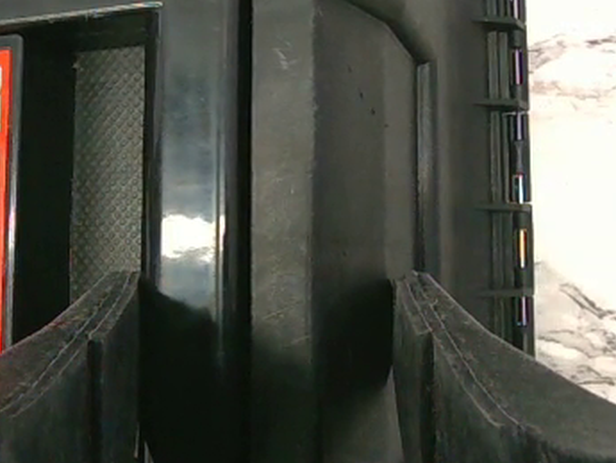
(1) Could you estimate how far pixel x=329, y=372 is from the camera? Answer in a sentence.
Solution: From where the picture was taken, pixel x=329, y=372 is about 5.0in away.
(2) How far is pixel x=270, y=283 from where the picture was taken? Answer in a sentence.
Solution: Pixel x=270, y=283 lies at roughly 5.1in from the camera.
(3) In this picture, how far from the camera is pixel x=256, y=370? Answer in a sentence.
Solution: The estimated depth of pixel x=256, y=370 from the camera is 5.1in.
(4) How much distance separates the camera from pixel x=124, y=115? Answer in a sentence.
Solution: The camera depth at pixel x=124, y=115 is 6.0in.
